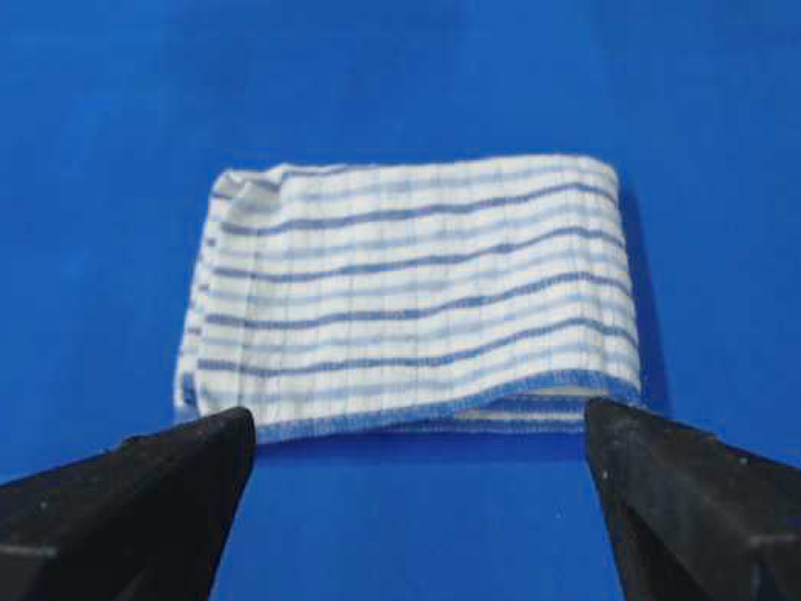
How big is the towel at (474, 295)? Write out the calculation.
True size ≈ 17.5 cm
Edge pixels: (188, 306), (630, 290)
Size in pixels = √((630 − 188)² + (306 − 290)²) = 442 px
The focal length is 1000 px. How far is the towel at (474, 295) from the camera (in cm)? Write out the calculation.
Depth = focal length × true size / size in pixels = 1000 × 17.5 / 442 = 39.6 cm
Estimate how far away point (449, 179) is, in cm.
42.6
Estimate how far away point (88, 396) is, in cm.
38.5
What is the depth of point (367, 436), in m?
0.36
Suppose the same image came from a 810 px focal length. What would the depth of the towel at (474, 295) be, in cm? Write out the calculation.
Depth = focal length × true size / size in pixels = 810 × 17.5 / 442 = 32.1 cm
